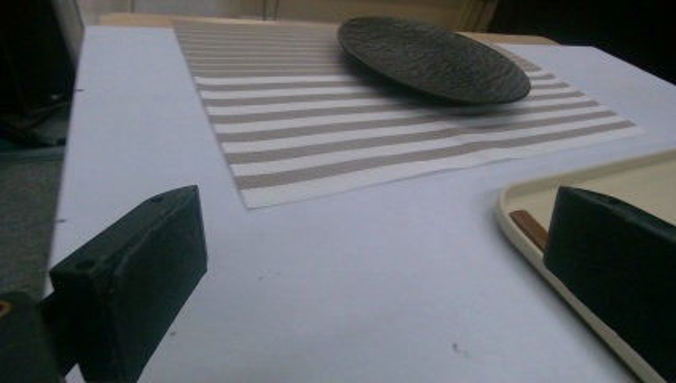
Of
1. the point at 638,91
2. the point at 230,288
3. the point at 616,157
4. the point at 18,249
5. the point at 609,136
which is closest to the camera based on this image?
the point at 230,288

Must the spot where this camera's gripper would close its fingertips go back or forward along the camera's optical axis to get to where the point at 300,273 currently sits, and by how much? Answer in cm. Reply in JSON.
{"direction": "forward", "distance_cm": 5.2}

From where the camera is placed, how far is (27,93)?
1085mm

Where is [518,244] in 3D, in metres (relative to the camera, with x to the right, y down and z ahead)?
(0.103, 0.030, 0.193)

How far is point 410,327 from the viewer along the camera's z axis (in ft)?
0.506

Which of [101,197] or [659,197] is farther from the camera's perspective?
[659,197]

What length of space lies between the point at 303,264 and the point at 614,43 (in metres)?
1.357

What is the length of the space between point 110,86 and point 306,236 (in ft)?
0.624

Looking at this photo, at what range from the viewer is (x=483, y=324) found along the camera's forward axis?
0.162 meters

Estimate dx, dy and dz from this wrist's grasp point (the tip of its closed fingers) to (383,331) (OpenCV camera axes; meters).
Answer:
(0.010, 0.055, 0.038)

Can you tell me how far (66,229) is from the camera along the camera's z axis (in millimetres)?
158

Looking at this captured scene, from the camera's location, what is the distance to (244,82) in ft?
0.950

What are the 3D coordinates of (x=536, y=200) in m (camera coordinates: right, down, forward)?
(0.140, 0.007, 0.241)

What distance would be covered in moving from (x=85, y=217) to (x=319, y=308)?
0.395 ft

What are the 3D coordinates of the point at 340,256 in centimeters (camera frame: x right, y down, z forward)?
(0.2, 3.3, 17.7)

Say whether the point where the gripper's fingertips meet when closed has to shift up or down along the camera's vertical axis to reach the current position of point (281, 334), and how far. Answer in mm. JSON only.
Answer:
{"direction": "down", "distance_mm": 52}

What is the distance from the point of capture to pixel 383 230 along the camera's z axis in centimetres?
19.5

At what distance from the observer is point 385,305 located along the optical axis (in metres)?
0.160

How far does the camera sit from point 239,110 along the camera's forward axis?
0.842 feet

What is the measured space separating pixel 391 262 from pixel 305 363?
6.8cm

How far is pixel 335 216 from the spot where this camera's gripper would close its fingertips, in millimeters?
85

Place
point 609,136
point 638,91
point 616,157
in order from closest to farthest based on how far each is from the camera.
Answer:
point 616,157 < point 609,136 < point 638,91

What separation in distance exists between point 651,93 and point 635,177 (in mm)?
314

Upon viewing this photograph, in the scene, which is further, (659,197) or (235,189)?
(659,197)

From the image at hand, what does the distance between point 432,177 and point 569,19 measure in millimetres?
1390

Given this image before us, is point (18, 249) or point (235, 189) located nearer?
point (235, 189)

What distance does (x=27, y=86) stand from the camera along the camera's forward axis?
3.524 feet
